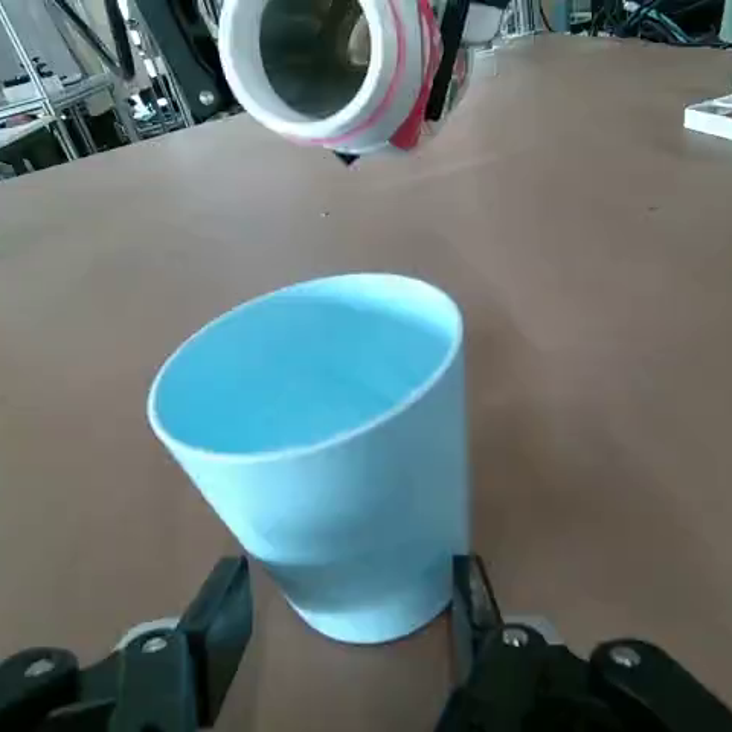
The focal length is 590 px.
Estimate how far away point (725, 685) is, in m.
0.137
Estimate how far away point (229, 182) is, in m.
0.665
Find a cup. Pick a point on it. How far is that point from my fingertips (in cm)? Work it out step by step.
Where the fingertips would meet: at (353, 575), depth ≈ 15.6 cm
Cup: at (311, 410), depth ≈ 18.0 cm
Forward = object depth - fingertip depth = 18.0 - 15.6 = 2.4 cm
Right of the fingertips ≈ -1.4 cm
Down from the fingertips ≈ -4.2 cm
Straight-line distance = √(forward² + right² + down²) = √(2.4² + (-1.4)² + (-4.2)²) = 5.0 cm
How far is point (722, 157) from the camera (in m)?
0.403
